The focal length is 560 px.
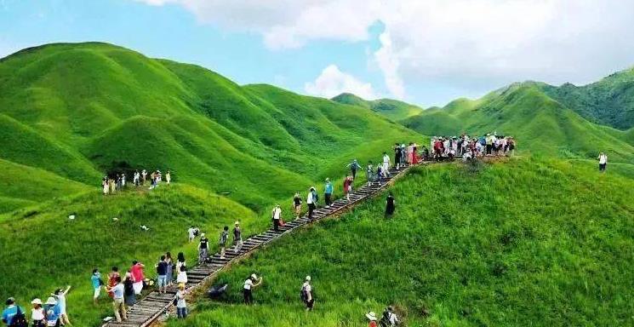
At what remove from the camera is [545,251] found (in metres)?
33.2

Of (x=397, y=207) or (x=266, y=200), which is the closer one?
(x=397, y=207)

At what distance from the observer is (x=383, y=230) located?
114ft

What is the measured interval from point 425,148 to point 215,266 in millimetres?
21514

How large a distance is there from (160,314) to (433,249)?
635 inches

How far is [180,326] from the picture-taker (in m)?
24.2

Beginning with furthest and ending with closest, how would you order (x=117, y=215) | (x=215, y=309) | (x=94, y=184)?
(x=94, y=184) → (x=117, y=215) → (x=215, y=309)

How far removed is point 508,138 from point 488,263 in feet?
60.3

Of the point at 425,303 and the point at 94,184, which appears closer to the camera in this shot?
the point at 425,303

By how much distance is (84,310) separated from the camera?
90.1 ft

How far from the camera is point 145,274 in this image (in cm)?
3191

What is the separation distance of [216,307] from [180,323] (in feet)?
7.48

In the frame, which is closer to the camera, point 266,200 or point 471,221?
point 471,221

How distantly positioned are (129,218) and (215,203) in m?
10.4

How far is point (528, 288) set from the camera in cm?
3022

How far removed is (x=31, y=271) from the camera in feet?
127

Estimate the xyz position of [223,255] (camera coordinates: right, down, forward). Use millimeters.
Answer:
(-5330, 5258, 31875)

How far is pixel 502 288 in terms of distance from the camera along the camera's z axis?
30.2 m

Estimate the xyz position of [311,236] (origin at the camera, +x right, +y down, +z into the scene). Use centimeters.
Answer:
(-36, 441, 3391)

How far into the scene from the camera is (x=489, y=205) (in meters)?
37.7

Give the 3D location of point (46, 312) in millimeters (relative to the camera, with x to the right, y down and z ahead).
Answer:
(-11587, 6359, 23969)

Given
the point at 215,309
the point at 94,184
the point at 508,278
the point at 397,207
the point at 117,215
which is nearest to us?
the point at 215,309

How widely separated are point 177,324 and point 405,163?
81.9 feet
